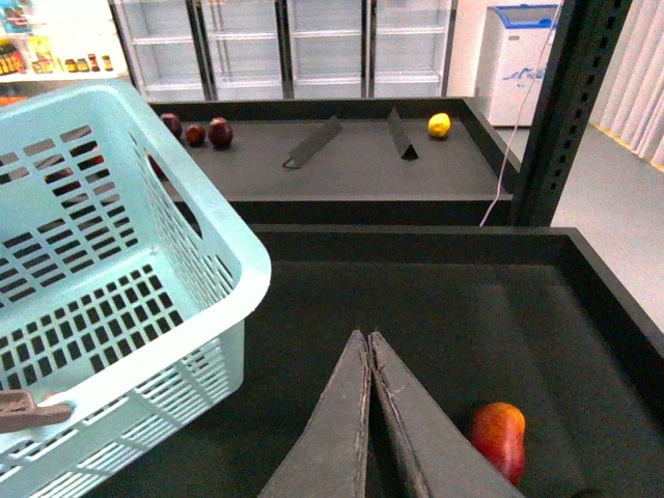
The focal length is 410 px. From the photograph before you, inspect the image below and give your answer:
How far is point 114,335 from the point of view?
16.10 inches

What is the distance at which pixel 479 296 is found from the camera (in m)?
0.72

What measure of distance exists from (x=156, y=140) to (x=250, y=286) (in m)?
0.15

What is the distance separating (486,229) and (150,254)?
57.8 cm

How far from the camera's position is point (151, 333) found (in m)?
0.41

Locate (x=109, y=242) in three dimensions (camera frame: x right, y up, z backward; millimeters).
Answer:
(-243, 13, -448)

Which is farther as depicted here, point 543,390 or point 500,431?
point 543,390

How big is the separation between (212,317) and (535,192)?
705 mm

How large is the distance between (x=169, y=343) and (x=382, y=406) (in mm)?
150

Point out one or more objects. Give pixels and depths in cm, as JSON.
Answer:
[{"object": "basket", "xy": [209, 208], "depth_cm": 25.6}, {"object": "black post", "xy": [560, 115], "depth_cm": 66.2}, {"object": "yellow fruit", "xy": [441, 125], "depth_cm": 127.5}]

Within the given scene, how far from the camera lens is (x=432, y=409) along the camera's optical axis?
72 millimetres

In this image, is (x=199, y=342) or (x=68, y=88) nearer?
(x=199, y=342)

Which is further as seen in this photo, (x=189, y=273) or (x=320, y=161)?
(x=320, y=161)

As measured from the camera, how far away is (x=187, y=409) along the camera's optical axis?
1.014 ft

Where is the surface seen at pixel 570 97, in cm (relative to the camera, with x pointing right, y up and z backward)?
(37.1, 24.5, -63.8)

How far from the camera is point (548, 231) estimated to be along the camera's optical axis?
2.474 feet

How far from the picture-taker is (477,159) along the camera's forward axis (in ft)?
3.78

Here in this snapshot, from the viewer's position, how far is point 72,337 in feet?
1.32
